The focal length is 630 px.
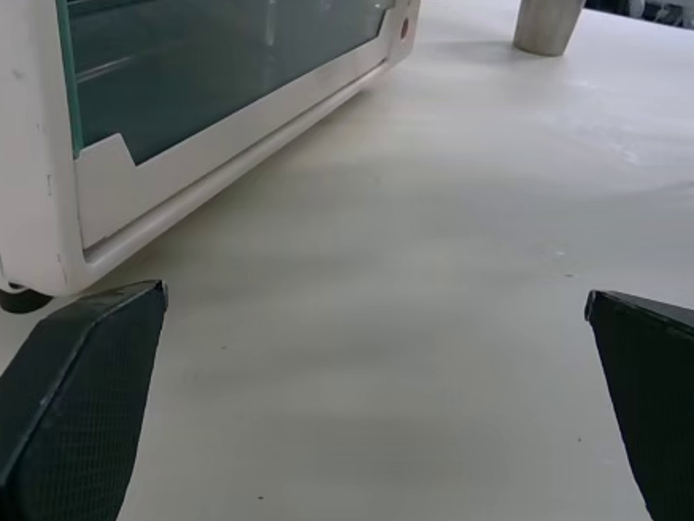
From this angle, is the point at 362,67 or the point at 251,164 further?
the point at 362,67

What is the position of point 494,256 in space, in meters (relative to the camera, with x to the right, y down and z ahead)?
(0.063, -0.002, 0.268)

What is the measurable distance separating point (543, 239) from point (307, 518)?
184mm

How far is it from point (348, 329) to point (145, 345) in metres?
0.129

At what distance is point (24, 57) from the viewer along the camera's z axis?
0.129 metres

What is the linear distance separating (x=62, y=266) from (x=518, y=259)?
18.4 cm

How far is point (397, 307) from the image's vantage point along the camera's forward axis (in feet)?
0.752

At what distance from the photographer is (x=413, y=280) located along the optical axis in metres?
0.245

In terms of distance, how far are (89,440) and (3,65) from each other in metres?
0.099

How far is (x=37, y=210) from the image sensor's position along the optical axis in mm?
151

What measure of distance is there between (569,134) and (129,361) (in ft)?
1.209

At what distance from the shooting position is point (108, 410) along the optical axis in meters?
0.075

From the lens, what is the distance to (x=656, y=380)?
84 mm

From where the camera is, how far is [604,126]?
414 millimetres

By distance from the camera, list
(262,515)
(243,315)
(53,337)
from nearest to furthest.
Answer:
(53,337), (262,515), (243,315)

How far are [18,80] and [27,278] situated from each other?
0.056 meters

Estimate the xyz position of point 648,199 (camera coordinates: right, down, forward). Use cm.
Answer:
(16.0, -3.2, 33.5)

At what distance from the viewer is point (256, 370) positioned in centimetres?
19.4

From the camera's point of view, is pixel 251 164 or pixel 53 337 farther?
pixel 251 164

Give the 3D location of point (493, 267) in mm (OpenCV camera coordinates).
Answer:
(60, 3, 260)

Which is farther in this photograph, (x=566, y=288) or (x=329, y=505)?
(x=566, y=288)

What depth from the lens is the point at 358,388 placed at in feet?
0.629

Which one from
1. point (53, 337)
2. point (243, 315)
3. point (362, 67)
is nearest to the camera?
point (53, 337)
